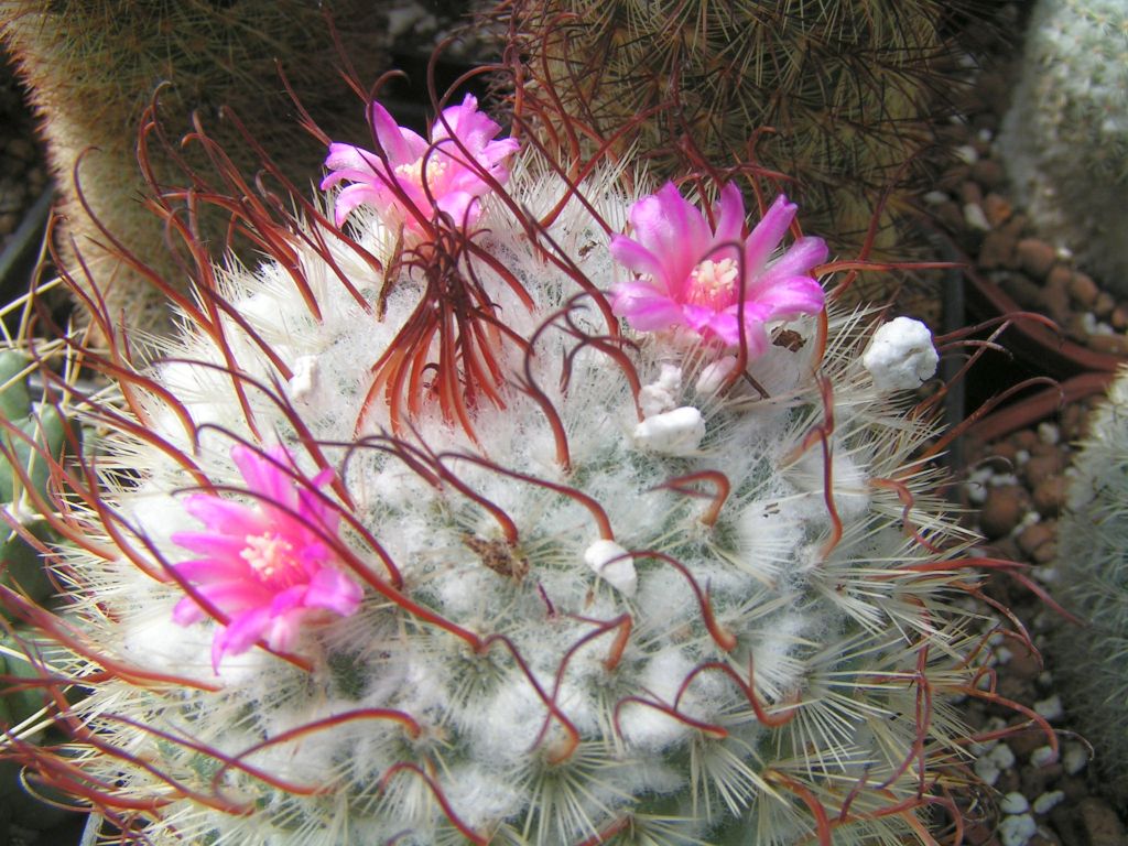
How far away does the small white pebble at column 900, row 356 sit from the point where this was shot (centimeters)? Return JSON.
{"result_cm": 15.7}
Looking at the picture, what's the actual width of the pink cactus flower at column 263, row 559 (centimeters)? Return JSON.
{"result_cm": 1.8}
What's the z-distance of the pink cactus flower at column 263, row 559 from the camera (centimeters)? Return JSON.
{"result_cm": 13.7}
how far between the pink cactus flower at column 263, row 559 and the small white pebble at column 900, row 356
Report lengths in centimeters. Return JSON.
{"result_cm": 6.7}
